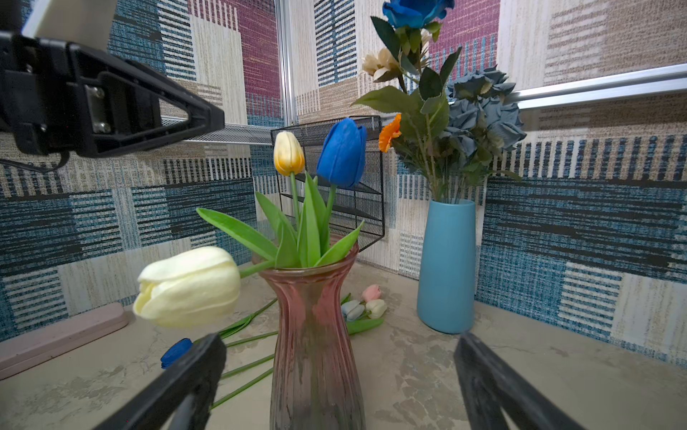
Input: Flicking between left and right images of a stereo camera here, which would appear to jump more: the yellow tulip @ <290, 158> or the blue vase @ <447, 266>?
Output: The yellow tulip
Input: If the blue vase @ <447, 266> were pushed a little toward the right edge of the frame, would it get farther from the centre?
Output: Yes
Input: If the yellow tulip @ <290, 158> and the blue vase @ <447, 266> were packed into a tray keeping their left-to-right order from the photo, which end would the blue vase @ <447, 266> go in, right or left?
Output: Right
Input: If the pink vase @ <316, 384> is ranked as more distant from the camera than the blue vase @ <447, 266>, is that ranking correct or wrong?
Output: Wrong
